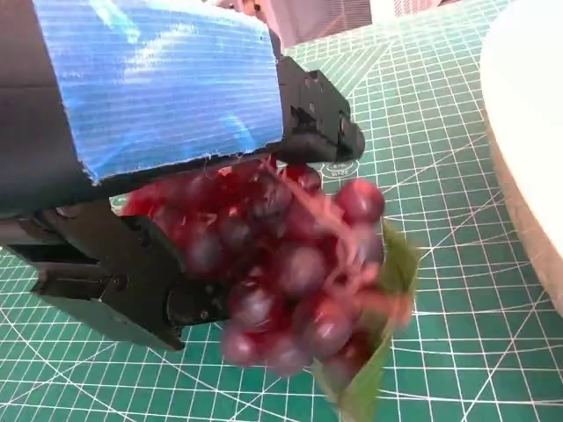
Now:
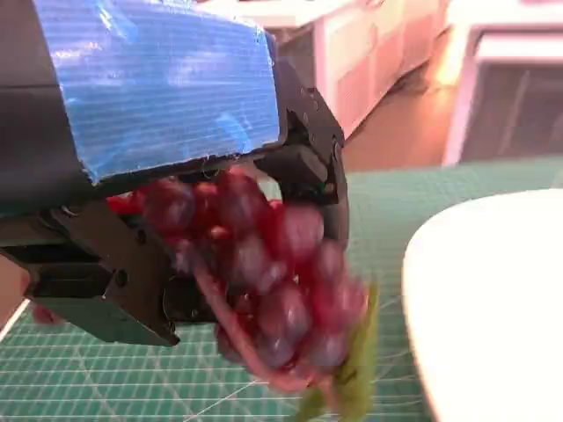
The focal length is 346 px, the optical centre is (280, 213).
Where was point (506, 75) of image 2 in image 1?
out of view
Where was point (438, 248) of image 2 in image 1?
[541, 39]
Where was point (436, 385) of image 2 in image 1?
[550, 204]
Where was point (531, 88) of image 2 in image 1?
out of view
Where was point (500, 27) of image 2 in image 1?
out of view
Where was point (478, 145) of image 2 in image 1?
out of view
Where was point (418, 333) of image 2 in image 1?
[508, 131]
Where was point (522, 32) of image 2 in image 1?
out of view
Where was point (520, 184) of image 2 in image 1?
out of view
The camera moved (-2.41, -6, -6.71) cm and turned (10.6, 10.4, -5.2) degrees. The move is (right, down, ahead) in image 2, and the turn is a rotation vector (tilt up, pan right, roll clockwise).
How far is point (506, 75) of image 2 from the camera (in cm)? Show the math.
Same point in image 1: out of view, so can't triangulate
Estimated depth ≈ 119.5 cm
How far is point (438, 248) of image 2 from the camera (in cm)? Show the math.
Same point in image 1: (541, 39)
Lens distortion: small
Corrected for the turn = (541, 39) rotated by (-10.6, -10.4, 5.2) degrees = (451, 144)
Disparity in y = 144 − 248 = -104 px
Pixels from centre = 144 − 213 = -69 px
Depth = (focal length × move down − pixels from centre × move ahead) / disparity = (346 × (-6) − (-69) × (-6.71)) / (-104) = (-2076 − 462.99) / (-104) = -2538.99 / (-104) = 24.4 cm
